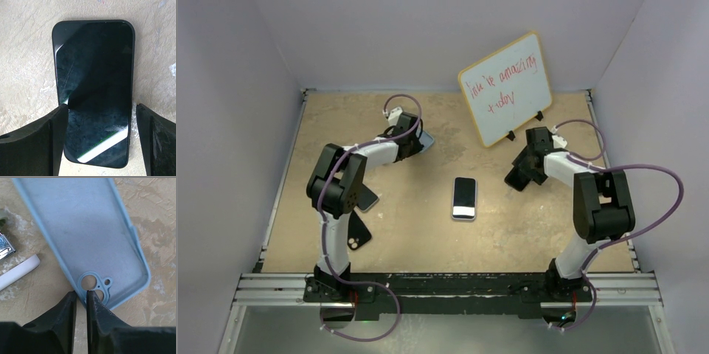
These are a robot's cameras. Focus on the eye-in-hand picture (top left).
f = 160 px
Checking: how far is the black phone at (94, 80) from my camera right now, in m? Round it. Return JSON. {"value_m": 0.14}
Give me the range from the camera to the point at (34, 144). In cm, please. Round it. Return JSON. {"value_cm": 8}
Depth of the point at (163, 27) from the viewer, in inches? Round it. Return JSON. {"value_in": 5}
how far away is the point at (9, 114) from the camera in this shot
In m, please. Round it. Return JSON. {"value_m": 0.20}
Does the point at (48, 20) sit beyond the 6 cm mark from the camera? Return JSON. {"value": true}
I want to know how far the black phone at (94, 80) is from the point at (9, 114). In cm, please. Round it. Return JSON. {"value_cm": 12}
